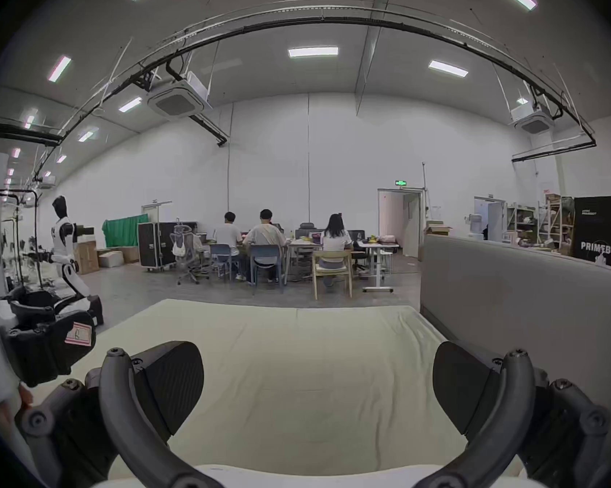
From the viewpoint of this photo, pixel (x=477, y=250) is 64.9 centimeters away.
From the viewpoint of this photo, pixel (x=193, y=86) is 238.1 centimeters away.
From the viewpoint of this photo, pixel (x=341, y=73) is 454.8 centimeters away.
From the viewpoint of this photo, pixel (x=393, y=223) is 644.7 centimeters away.
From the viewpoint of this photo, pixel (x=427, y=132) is 537.7 centimeters away.
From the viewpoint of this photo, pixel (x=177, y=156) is 616.4 centimeters away.
